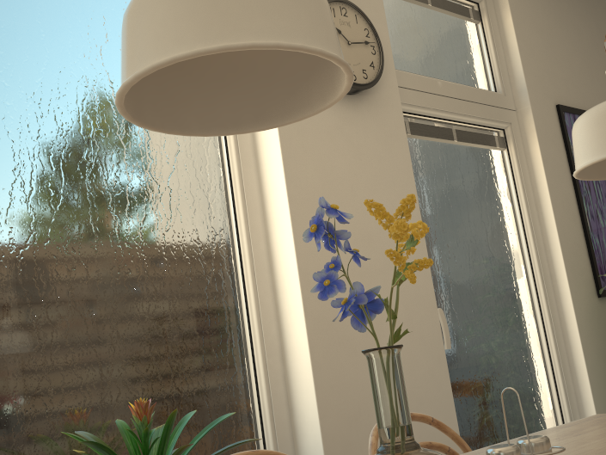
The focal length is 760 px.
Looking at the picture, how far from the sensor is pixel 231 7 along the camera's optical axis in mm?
642

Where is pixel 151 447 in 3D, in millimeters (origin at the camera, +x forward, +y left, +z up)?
(2000, 394, -573)

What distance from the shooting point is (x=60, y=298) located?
7.03 feet

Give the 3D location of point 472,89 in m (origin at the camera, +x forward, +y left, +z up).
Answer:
(3.58, -0.80, 0.65)

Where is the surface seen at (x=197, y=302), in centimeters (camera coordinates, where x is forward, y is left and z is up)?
(243, 34, -24)

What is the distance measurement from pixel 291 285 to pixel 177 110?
174 centimetres

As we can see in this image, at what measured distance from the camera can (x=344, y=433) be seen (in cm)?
247

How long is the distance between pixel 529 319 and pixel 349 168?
4.26 ft

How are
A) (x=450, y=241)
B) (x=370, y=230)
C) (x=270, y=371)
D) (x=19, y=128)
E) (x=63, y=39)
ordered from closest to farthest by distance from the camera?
(x=19, y=128), (x=63, y=39), (x=270, y=371), (x=370, y=230), (x=450, y=241)

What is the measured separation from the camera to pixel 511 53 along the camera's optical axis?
12.5ft

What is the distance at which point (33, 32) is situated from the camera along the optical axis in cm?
228

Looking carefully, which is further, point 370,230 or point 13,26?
point 370,230

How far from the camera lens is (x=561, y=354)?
354cm

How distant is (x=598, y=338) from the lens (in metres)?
3.63

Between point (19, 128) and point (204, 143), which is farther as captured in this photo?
point (204, 143)

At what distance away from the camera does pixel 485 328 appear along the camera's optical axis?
10.7 ft

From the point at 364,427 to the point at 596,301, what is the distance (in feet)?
5.63

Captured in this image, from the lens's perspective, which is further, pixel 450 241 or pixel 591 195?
pixel 591 195

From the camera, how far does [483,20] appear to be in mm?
3841

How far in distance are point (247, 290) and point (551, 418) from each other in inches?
66.8

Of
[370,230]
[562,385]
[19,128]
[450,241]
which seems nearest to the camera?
[19,128]

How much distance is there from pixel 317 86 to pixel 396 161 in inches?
86.0

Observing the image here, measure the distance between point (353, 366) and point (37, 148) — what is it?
1219 mm
